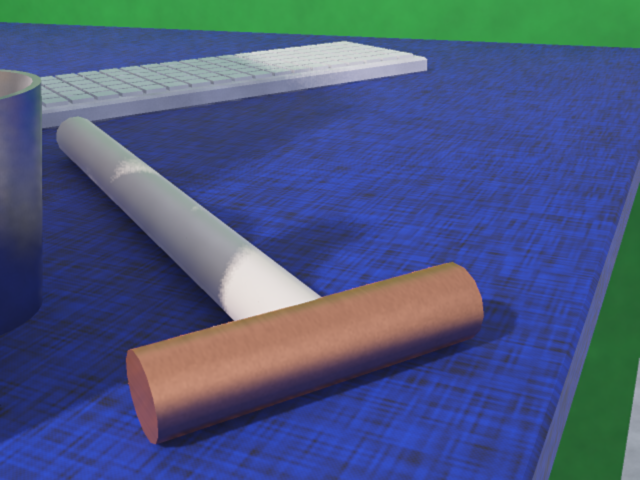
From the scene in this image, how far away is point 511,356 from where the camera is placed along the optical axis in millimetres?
255

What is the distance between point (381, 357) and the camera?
0.24 metres

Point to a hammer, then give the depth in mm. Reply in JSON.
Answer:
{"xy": [253, 284], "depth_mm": 256}

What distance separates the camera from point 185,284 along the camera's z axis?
31.2 centimetres

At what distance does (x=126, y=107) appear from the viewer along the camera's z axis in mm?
583

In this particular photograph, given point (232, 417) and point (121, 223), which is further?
point (121, 223)

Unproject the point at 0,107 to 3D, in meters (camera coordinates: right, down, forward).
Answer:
(-0.101, -0.042, 0.246)

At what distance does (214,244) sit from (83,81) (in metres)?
0.40

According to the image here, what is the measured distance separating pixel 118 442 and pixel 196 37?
0.85 metres

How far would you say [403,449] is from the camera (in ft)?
0.69

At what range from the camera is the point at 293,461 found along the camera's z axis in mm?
208

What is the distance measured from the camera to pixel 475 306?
9.88 inches

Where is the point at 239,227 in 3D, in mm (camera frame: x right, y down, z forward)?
(-38, -6, 369)

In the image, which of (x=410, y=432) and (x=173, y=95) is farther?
(x=173, y=95)

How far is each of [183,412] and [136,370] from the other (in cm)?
1.8

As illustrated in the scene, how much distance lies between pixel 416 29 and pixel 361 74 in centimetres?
27.7

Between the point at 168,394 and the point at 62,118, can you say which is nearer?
the point at 168,394

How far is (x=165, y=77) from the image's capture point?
644 mm
